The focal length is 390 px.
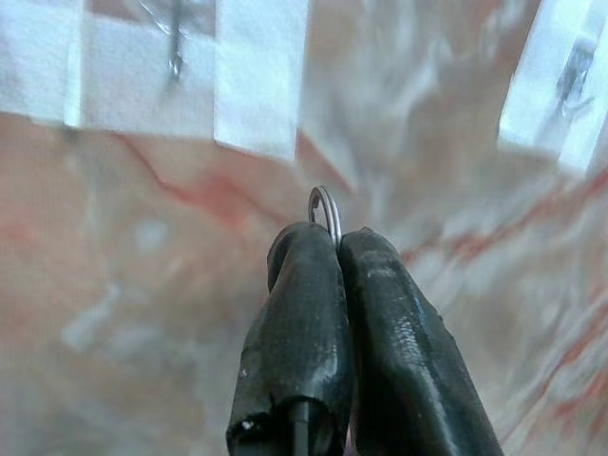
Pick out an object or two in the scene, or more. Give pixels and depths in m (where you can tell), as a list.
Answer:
- hook (176, 48): 0.127 m
- thin metal key ring (325, 203)

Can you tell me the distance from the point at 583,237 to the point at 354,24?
25.3cm

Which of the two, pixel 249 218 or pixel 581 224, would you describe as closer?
pixel 249 218

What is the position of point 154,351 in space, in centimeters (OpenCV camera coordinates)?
(-6.5, 5.7, 17.0)

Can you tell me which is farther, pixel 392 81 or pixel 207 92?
pixel 392 81

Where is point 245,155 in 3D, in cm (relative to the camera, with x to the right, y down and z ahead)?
(-2.2, -2.6, 15.3)

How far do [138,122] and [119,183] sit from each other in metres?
0.023

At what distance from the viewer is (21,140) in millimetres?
119

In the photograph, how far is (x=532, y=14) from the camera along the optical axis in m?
0.185

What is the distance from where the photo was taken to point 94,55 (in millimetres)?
119

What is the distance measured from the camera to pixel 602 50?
0.697 feet

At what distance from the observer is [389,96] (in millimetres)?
171

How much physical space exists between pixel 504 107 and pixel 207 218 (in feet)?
0.536

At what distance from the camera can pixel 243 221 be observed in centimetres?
16.5

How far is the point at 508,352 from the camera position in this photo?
30.7 cm

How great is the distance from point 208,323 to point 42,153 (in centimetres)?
9.6

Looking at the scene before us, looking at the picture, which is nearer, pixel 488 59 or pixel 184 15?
pixel 184 15

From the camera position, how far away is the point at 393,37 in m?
0.159
